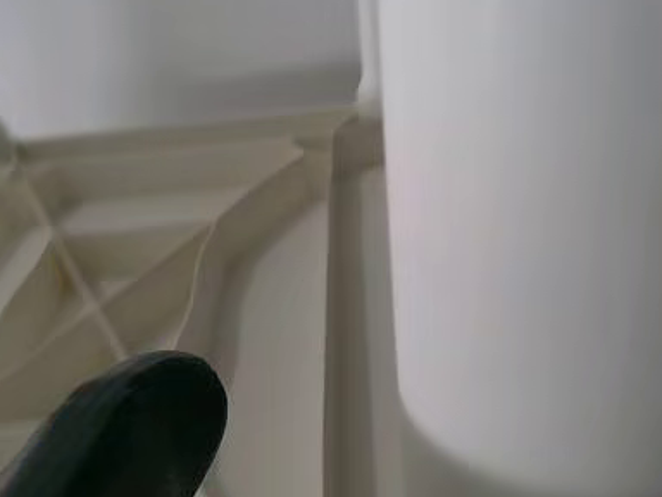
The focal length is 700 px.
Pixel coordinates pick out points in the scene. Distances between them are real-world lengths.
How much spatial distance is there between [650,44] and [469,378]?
33 mm

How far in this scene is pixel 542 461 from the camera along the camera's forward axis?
0.199 feet

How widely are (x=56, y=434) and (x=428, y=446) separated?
38mm

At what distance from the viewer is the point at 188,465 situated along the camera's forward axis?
8.4 cm

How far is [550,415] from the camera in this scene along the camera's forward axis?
59mm

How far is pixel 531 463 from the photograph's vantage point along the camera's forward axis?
0.201 ft

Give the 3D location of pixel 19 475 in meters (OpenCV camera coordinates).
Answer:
(-0.030, 0.021, 0.065)

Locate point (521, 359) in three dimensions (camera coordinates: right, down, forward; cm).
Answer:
(1.7, 1.0, 6.0)

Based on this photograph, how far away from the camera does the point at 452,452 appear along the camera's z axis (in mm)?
68

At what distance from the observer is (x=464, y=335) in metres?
0.063

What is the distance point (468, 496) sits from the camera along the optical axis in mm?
68

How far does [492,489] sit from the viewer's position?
65mm

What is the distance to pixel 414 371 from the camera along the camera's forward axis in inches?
2.81

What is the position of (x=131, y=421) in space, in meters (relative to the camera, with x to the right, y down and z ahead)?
(-0.021, 0.018, 0.072)
